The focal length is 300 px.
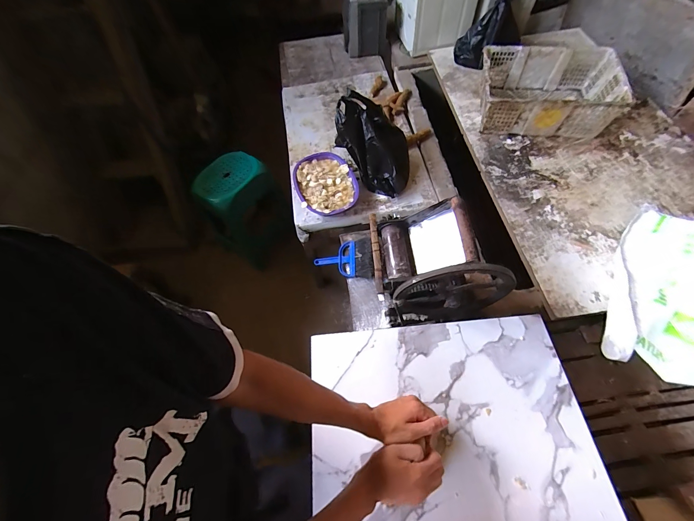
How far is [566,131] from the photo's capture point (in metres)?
1.150

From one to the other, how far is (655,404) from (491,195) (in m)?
0.784

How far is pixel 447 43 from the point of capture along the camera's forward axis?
4.934ft

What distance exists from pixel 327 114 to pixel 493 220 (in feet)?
2.894

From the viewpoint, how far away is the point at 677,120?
1150 millimetres

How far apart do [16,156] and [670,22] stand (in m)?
2.759

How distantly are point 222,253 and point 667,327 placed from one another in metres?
1.816

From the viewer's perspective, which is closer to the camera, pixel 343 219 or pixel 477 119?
pixel 343 219

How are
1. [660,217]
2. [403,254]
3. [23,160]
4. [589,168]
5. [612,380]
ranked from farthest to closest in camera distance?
[23,160] > [589,168] > [612,380] > [660,217] > [403,254]

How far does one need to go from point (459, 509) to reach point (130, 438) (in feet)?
1.664

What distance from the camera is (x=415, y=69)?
4.957ft

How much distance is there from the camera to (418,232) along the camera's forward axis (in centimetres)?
109.3

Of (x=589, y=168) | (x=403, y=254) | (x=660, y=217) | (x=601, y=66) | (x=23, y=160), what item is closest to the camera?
(x=403, y=254)

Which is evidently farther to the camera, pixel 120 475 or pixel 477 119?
pixel 477 119

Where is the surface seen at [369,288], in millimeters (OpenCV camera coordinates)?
(71, 89, 939)

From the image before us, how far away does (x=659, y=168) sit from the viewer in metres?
1.068

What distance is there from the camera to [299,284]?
166.2cm

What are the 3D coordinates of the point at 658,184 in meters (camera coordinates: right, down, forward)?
(1.083, -0.265, 1.037)

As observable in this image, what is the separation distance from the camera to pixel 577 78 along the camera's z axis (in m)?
1.277

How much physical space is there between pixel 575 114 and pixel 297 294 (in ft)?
4.722

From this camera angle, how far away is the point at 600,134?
1.157 metres

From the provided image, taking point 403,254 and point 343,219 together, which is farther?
point 343,219

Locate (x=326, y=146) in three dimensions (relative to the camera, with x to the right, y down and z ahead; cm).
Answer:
(-9.2, -50.0, 130.7)
